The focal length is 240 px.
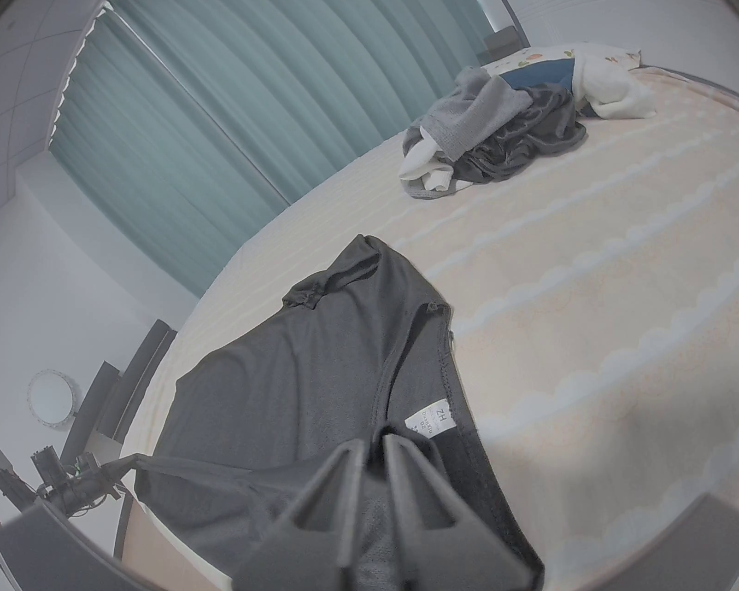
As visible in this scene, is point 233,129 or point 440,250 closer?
point 440,250

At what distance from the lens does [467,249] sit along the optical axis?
224mm

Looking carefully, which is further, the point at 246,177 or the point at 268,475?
the point at 246,177

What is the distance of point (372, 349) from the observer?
7.89 inches

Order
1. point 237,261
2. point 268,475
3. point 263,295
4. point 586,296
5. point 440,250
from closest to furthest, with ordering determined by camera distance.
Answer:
1. point 586,296
2. point 268,475
3. point 440,250
4. point 263,295
5. point 237,261

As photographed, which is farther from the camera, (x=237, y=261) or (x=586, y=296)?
(x=237, y=261)

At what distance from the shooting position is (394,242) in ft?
1.025

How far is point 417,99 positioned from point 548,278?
5.116 ft

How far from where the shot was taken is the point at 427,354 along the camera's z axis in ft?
0.556

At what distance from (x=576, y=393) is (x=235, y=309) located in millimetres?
649

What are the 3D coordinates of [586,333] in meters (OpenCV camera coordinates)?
(0.130, 0.020, 0.112)

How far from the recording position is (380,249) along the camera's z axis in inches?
11.19

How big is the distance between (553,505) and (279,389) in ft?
0.807

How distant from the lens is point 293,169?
4.854 ft

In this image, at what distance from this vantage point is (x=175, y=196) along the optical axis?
1.549 metres

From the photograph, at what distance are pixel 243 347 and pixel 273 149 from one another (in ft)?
5.009

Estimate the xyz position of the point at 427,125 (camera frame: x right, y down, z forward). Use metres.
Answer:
(0.076, -0.225, 0.276)

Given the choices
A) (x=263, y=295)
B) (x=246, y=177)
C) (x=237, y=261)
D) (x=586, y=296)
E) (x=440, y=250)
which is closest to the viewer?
(x=586, y=296)

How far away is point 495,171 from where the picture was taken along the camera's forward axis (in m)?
0.263

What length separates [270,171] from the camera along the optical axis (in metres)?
1.481

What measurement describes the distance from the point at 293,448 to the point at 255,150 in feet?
5.841

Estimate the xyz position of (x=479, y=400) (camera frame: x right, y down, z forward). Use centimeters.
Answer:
(6.6, 6.2, 12.7)

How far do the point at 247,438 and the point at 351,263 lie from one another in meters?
0.222
